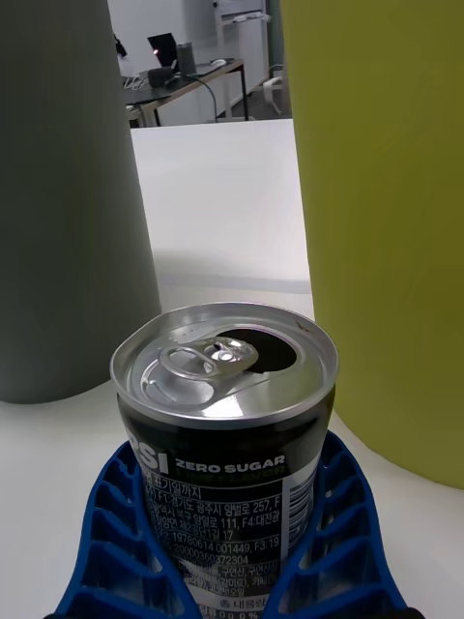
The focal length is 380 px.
Query: Has the laptop at pixel x=163, y=44 got more than 100 centimeters of space between it and the camera? Return a boolean.
Result: true
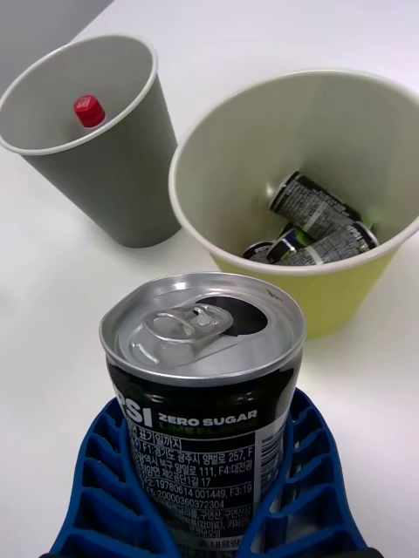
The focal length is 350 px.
Query: Has the gray bin at pixel x=95, y=139 got more than 20 centimeters of space between it and the camera? Return a boolean.
Result: true
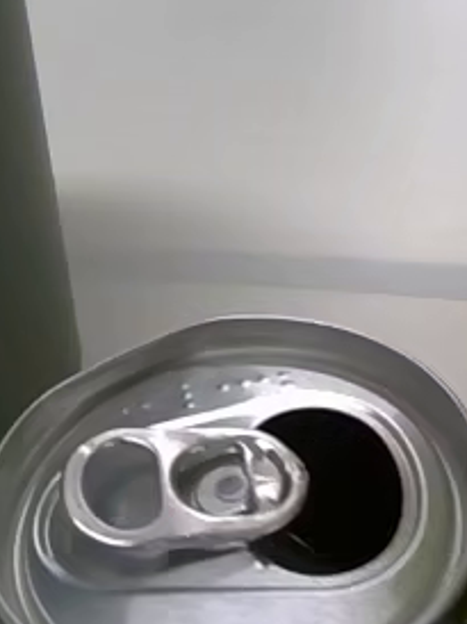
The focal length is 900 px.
Query: Has the spot at pixel x=83, y=317 got more than 20 centimeters of space between it and the camera? Return a boolean.
Result: true
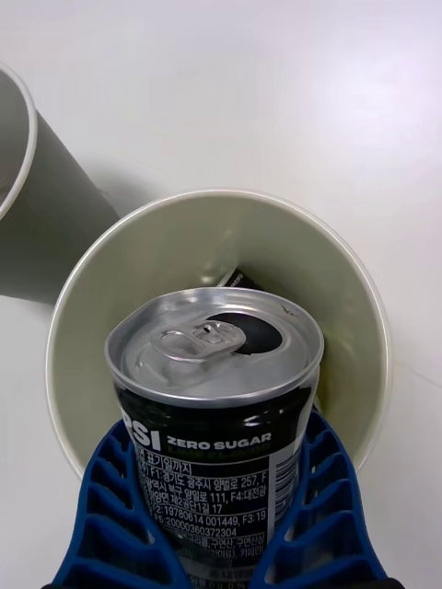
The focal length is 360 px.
Query: Has the spot at pixel x=221, y=49 got more than 39 centimeters of space between it and the camera? Return a boolean.
Result: true
